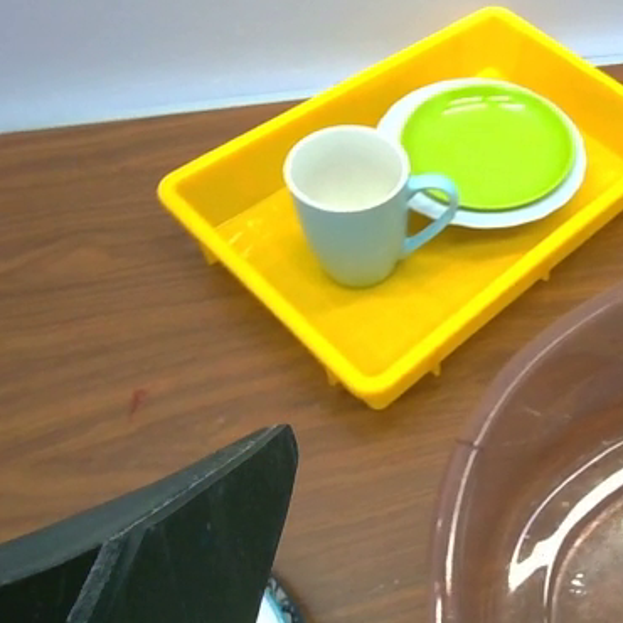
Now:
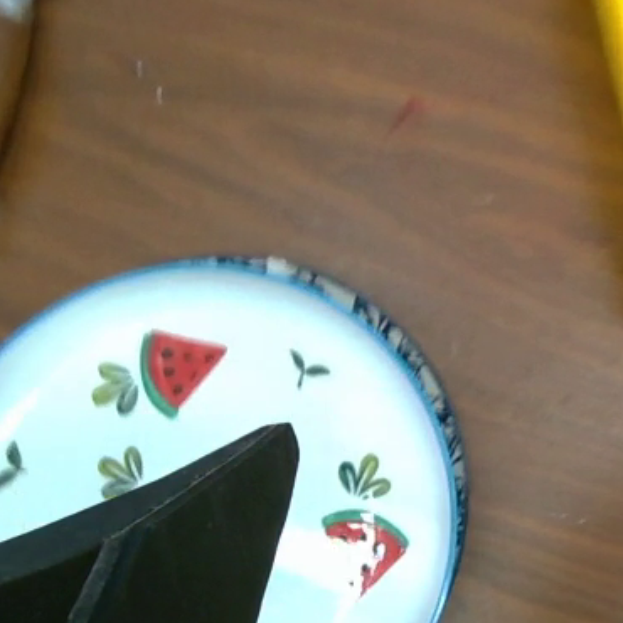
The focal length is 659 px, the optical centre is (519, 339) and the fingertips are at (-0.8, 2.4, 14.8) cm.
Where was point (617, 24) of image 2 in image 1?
[238, 278]
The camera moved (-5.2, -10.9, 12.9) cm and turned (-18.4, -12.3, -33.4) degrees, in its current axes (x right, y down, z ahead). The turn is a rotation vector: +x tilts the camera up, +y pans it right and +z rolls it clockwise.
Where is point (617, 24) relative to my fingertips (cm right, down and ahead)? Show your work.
Match in image 1: (238, 278)
Lens distortion: small
With the camera's turn undone = (238, 278) rotated by (18.4, 12.3, 33.4) degrees = (510, -47)
Disparity in x = 510 - 617 = -107 px
Pixels from centre = 510 - 519 = -9 px
Depth = (focal length * move right - pixels from centre * move ahead) / disparity = (659 * (-5.2) - (-9) * 12.9) / (-107) = (-3426.8 - (-116.1)) / (-107) = -3310.7 / (-107) = 30.9 cm
Right of the camera = (x - centre x) * depth / focal length = (617 - 519) * 30.9 / 659 = 4.6 cm
Down from the camera = (y - centre y) * depth / focal length = (24 - 339) * 30.9 / 659 = -14.8 cm
From the fingertips = (right, down, depth) - fingertips = (4.6, -14.8, 30.9) - (-0.8, 2.4, 14.8) = (5.4, -17.2, 16.1) cm
Is that point where the fingertips would close? no
